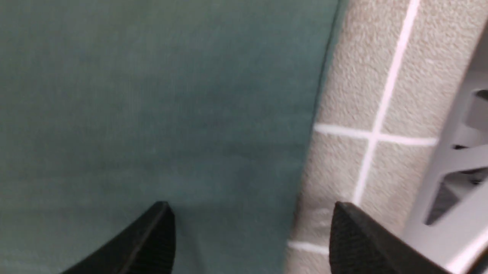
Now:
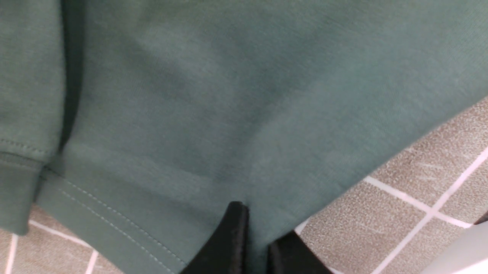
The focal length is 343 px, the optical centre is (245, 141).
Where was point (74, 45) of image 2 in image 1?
out of view
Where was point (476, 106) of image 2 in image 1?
[326, 146]
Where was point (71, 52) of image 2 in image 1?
out of view
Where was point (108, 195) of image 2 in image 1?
out of view
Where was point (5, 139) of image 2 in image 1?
out of view
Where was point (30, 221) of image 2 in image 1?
out of view
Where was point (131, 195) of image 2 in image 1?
out of view
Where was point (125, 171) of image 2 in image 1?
out of view
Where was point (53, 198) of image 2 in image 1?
out of view
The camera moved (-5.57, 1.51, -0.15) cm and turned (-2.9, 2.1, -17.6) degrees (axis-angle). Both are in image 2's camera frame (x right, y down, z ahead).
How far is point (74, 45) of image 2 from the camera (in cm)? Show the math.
Same point in image 1: out of view, so can't triangulate
Depth: about 12.1 cm
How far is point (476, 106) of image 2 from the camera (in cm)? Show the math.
Same point in image 1: (326, 146)
Lens distortion: small
With the camera's turn undone = (326, 146) rotated by (2.9, -2.1, 17.6) degrees = (310, 151)
Parallax in x = 310 - 476 = -166 px
Pixels from centre = 310 - 245 = 65 px
Depth = (focal length * move right - pixels from centre * move ahead) / parallax = (343 * (-5.57) - 65 * (-0.15)) / (-166) = (-1910.51 - (-9.75)) / (-166) = -1900.76 / (-166) = 11.5 cm
